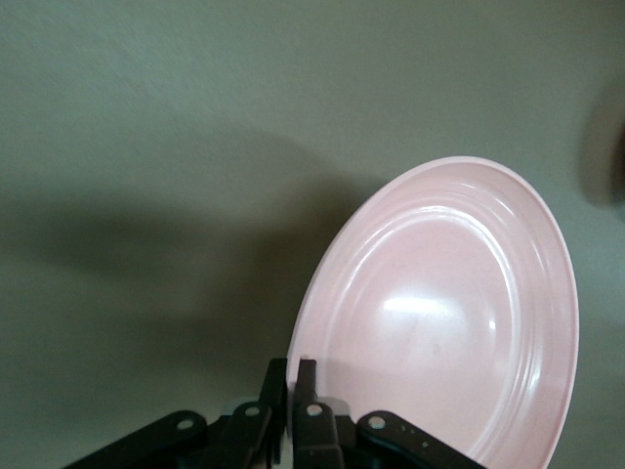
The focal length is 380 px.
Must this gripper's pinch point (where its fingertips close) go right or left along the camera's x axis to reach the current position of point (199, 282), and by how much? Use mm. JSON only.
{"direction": "left", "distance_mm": 60}

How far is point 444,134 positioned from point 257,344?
7.95 inches

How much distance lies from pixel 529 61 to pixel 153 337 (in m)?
0.341

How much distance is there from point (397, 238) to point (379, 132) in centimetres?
10.4

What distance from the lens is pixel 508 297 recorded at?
0.703 feet

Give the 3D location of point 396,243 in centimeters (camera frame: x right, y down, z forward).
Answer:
(3.9, 0.2, 18.2)

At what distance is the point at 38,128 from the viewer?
180 millimetres

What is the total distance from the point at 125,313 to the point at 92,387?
48 millimetres

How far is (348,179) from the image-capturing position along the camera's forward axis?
0.254m

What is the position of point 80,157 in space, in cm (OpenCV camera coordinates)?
(-11.9, -4.1, 18.9)

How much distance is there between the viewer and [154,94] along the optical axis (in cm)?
19.6

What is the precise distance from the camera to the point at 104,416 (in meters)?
0.223

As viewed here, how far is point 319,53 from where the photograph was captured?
22.7 cm

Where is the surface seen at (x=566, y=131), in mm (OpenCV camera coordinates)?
(223, -95, 333)

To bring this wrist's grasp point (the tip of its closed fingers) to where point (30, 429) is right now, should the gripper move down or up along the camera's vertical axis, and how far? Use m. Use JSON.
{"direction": "down", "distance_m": 0.043}

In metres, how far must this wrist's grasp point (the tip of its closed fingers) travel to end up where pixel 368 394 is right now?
0.039

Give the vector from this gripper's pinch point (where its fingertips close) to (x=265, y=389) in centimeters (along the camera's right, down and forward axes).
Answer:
(-0.8, -0.9, -3.0)

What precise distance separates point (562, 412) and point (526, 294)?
0.071 metres

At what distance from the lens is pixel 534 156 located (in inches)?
12.74

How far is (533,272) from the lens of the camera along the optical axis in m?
0.214

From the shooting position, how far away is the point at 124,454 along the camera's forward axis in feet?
0.315

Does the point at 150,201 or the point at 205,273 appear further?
the point at 205,273

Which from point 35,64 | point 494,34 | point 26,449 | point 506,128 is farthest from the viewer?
point 506,128

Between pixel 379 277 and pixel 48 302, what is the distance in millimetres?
173

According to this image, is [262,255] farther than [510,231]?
Yes

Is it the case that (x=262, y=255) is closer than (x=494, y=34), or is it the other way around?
(x=262, y=255)

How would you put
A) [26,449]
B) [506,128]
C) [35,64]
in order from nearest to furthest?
[35,64], [26,449], [506,128]
